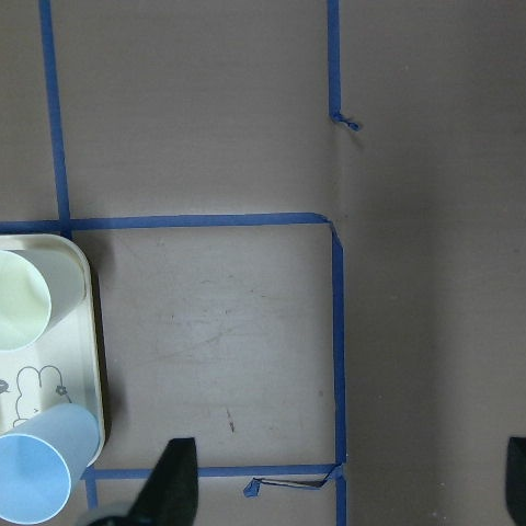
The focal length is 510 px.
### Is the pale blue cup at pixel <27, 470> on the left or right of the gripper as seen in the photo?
left

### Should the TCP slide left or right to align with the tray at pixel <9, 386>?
left

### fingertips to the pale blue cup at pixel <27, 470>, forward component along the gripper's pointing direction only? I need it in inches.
About 10.4 in along the axis.

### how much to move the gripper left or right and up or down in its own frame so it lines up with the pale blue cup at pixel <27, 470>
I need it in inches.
It's 10.5 in left and 6.0 in down.

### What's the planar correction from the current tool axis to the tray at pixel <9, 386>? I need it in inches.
You'd move 11.9 in left and 3.6 in down.

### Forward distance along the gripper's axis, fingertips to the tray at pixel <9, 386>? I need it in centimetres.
Still 30.3 cm.

